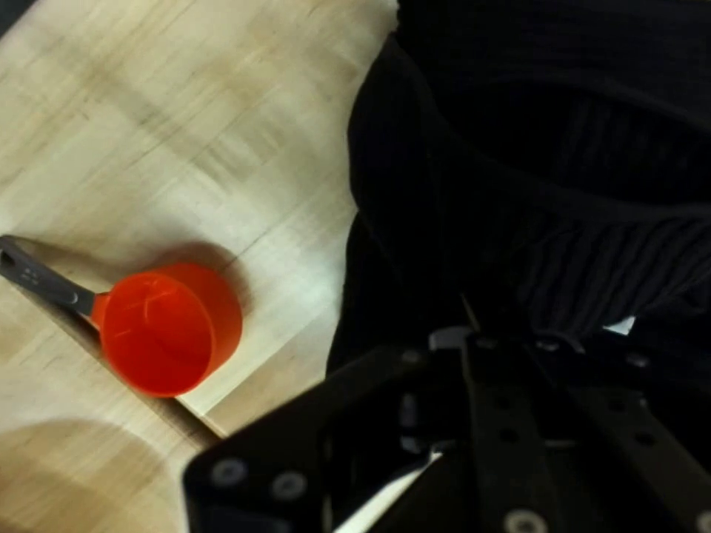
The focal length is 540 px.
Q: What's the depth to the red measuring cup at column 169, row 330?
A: ~302 millimetres.
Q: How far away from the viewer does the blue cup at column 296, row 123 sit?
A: No blue cup in this image.
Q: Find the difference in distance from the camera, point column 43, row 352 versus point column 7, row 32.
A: ~42 millimetres.
